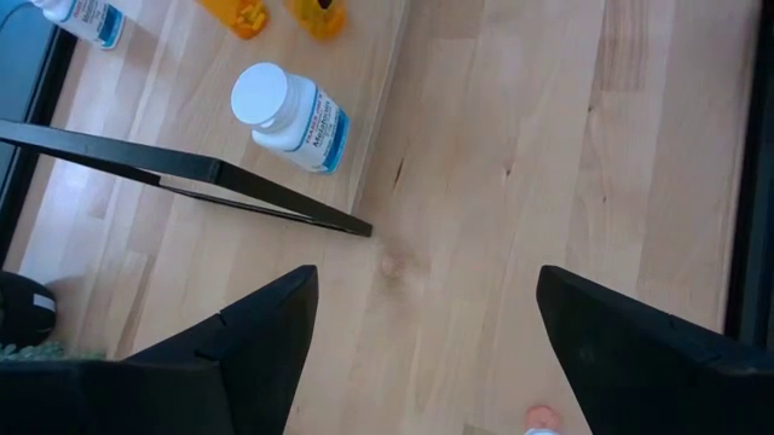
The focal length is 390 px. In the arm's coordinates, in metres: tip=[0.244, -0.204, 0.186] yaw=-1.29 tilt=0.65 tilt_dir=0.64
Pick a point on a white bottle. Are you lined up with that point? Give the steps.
White bottle: at (294, 116)
Where the gripper would land, going straight down: (474, 310)
Offset right in the picture ≈ -0.093 m
Offset up in the picture ≈ 0.113 m
Picture right, in the arm's axes = (cos(yaw), sin(yaw)) = (cos(-1.29), sin(-1.29)) = (0.277, -0.961)
Picture up, in the arm's axes = (-sin(yaw), cos(yaw)) = (0.961, 0.277)
Move = offset right × picture right + offset up × picture up = -0.093 × (0.277, -0.961) + 0.113 × (0.961, 0.277) = (0.083, 0.121) m
Target = tip + move = (0.244, -0.204) + (0.083, 0.121) = (0.327, -0.083) m
Distance to move = √(0.083² + 0.121²) = 0.147 m
Lined up (within 0.02 m)? 0.147 ≥ 0.02, so no
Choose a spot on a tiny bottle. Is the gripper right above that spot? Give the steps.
Tiny bottle: at (243, 24)
Where the gripper would land, going straight down: (474, 310)
Offset right in the picture ≈ -0.180 m
Offset up in the picture ≈ 0.243 m
Picture right, in the arm's axes = (cos(yaw), sin(yaw)) = (cos(-1.29), sin(-1.29)) = (0.277, -0.961)
Picture up, in the arm's axes = (-sin(yaw), cos(yaw)) = (0.961, 0.277)
Move = offset right × picture right + offset up × picture up = -0.180 × (0.277, -0.961) + 0.243 × (0.961, 0.277) = (0.184, 0.240) m
Target = tip + move = (0.244, -0.204) + (0.184, 0.240) = (0.428, 0.036) m
Distance to move = √(0.184² + 0.240²) = 0.302 m
Lined up (within 0.02 m)? 0.302 ≥ 0.02, so no
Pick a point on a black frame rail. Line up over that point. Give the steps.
Black frame rail: at (136, 162)
Where the gripper would land, going straight down: (474, 310)
Offset right in the picture ≈ -0.137 m
Offset up in the picture ≈ 0.062 m
Picture right, in the arm's axes = (cos(yaw), sin(yaw)) = (cos(-1.29), sin(-1.29)) = (0.277, -0.961)
Picture up, in the arm's axes = (-sin(yaw), cos(yaw)) = (0.961, 0.277)
Move = offset right × picture right + offset up × picture up = -0.137 × (0.277, -0.961) + 0.062 × (0.961, 0.277) = (0.022, 0.149) m
Target = tip + move = (0.244, -0.204) + (0.022, 0.149) = (0.266, -0.055) m
Distance to move = √(0.022² + 0.149²) = 0.151 m
Lined up already (within 0.02 m)? 0.151 ≥ 0.02, so no
